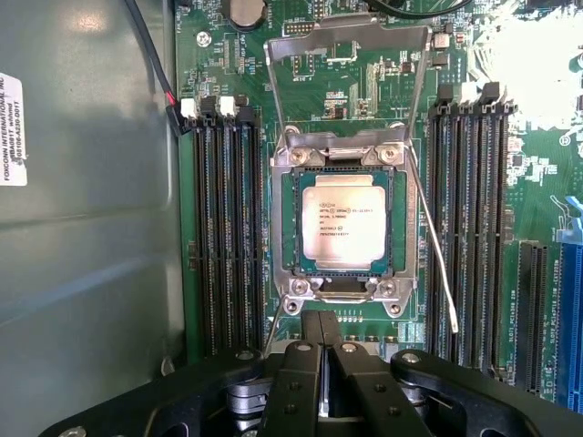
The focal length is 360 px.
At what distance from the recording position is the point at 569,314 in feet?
0.588

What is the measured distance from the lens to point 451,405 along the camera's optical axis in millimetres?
93

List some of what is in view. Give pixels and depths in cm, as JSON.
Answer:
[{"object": "cpu", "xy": [344, 221], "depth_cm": 18.6}]

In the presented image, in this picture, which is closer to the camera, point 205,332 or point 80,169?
point 80,169

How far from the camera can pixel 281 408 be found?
0.077m

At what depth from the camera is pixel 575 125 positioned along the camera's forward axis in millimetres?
177

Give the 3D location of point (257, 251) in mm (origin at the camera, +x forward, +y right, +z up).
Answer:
(199, -19, -16)

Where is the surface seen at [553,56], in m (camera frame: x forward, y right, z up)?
(0.175, 0.130, 0.082)

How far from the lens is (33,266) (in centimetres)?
10.7

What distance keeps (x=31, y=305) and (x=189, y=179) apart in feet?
0.353

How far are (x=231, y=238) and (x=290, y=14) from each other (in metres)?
0.124

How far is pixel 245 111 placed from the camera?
0.582 ft

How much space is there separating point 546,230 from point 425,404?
134 millimetres

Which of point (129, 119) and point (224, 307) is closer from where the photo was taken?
point (129, 119)

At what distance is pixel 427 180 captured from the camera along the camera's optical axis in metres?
0.185

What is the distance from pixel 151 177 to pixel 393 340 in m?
0.153

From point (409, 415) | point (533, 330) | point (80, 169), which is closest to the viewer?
point (409, 415)

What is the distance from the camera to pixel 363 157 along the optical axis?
0.186 metres
